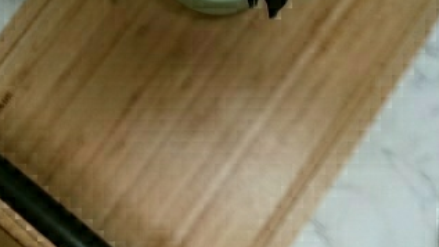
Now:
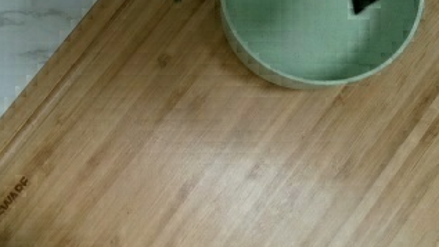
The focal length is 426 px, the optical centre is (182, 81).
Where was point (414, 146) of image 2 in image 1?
[309, 58]
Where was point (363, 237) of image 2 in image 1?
[269, 128]
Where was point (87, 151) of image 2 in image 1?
[57, 71]
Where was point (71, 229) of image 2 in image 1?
[46, 130]
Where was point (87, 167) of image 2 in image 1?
[57, 83]
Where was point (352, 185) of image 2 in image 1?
[261, 89]
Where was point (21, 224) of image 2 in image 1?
[7, 127]
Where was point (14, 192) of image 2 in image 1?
[1, 103]
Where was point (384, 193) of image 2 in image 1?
[285, 94]
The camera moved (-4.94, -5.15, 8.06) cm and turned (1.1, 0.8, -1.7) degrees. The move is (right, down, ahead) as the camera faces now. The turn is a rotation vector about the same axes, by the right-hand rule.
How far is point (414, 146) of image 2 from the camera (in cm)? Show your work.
Same point in image 1: (309, 58)
Lens distortion: small
Corrected for the turn = (309, 58) rotated by (-1.1, -0.8, 1.7) degrees = (303, 70)
Disparity in x = 303 - 414 = -111 px
Pixels from centre = 303 - 182 = 121 px
Depth = (focal length * move right - pixels from centre * move ahead) / disparity = (426 * (-4.94) - 121 * 8.06) / (-111) = (-2104.44 - 975.26) / (-111) = -3079.7 / (-111) = 27.7 cm
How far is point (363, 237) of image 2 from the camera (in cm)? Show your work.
Same point in image 1: (269, 128)
Lens distortion: small
Corrected for the turn = (269, 128) rotated by (-1.1, -0.8, 1.7) degrees = (261, 139)
Disparity in x = 261 - 363 = -102 px
Pixels from centre = 261 - 182 = 79 px
Depth = (focal length * move right - pixels from centre * move ahead) / disparity = (426 * (-4.94) - 79 * 8.06) / (-102) = (-2104.44 - 636.74) / (-102) = -2741.18 / (-102) = 26.9 cm
